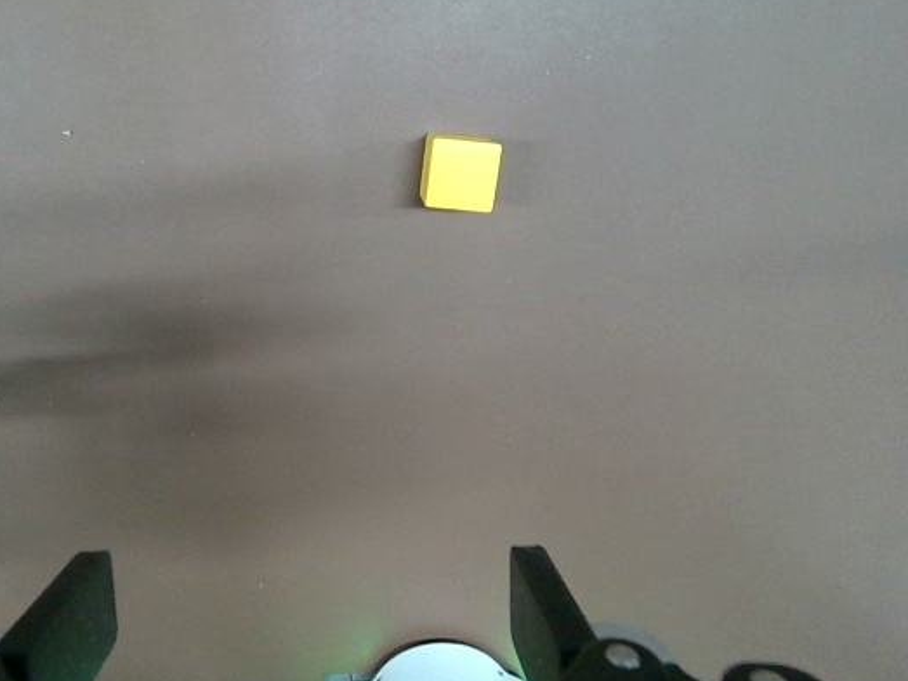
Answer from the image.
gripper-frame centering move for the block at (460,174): 9 cm to the right, 12 cm up.
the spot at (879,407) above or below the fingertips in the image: Above.
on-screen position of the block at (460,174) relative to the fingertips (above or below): Above.
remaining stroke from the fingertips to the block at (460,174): 33 cm.
